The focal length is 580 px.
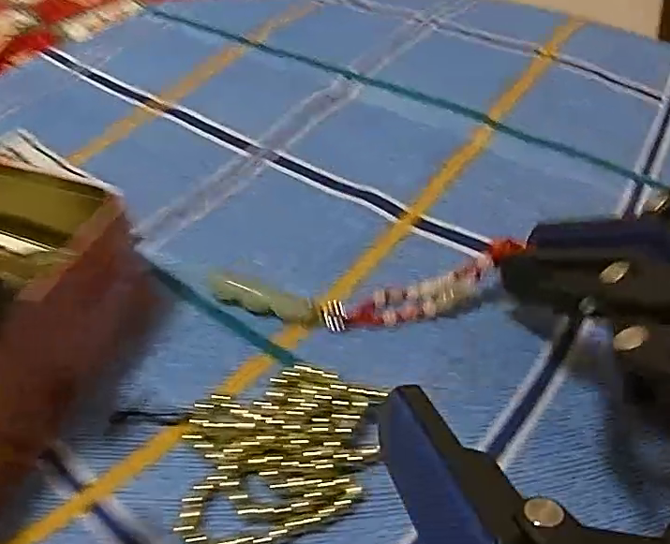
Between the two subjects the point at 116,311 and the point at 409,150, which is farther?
the point at 409,150

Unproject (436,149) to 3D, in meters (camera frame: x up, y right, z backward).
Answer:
(0.054, 0.047, -0.254)

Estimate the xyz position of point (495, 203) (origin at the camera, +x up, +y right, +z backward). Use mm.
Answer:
(27, 67, -230)

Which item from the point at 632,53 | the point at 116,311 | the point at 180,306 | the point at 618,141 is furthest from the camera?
the point at 632,53

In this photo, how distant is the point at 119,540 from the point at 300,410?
0.211ft

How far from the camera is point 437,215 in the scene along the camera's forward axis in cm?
22.8

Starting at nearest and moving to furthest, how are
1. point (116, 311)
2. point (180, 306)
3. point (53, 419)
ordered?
point (53, 419) < point (116, 311) < point (180, 306)

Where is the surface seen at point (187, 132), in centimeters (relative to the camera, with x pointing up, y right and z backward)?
(7.0, -7.2, -27.4)

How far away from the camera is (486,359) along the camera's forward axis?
18.3 cm

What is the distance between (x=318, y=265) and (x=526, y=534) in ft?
0.48

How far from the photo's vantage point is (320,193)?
0.788 ft

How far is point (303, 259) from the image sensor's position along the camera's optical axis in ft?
0.71

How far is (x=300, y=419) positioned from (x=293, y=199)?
104 mm

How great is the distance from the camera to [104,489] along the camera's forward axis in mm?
152

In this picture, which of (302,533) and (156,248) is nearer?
(302,533)

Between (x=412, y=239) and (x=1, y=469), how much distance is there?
0.538 feet

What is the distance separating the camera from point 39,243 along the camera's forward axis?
220 millimetres

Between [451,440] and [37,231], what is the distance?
193 mm

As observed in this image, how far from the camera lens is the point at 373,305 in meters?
0.20

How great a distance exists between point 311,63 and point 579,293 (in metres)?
0.21

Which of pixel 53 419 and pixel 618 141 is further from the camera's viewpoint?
pixel 618 141

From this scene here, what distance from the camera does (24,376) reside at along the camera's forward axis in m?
0.14

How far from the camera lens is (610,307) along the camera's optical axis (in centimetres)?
13.5
